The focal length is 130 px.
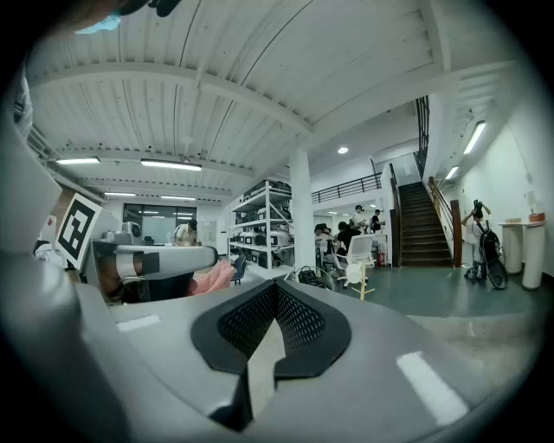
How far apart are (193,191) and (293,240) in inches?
154.34

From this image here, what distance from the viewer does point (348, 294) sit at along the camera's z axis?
1556 mm

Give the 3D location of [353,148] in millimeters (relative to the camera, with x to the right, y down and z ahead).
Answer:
(3778, -3468, 5602)

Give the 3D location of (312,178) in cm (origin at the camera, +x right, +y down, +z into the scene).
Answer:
(231.0, -258.8, 839.5)

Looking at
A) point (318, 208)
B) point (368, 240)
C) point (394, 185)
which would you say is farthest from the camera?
point (318, 208)

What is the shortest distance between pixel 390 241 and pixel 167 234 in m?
7.509

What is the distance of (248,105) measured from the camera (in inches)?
47.59

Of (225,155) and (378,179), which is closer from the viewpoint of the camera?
(225,155)

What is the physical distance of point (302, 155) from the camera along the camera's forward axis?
6.728ft

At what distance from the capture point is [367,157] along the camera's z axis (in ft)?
19.183

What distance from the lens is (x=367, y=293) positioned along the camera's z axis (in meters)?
1.464

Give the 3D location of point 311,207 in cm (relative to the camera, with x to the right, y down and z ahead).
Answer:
(51.2, -15.9, 200.1)

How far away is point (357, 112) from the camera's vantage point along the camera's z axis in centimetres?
119.4

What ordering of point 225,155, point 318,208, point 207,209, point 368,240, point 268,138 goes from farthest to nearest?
point 318,208 > point 207,209 > point 225,155 > point 268,138 > point 368,240

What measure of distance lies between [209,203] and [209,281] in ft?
15.313

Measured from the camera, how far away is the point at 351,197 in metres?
6.227

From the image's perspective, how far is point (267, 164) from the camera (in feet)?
8.888

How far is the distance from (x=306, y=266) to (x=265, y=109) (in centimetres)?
204.9

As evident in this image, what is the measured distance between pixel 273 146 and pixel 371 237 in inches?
90.51

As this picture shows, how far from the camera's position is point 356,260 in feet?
5.615

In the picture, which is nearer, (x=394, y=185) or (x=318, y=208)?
(x=394, y=185)

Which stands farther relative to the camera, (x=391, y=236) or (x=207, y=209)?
(x=207, y=209)

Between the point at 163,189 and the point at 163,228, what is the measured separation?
199.6cm
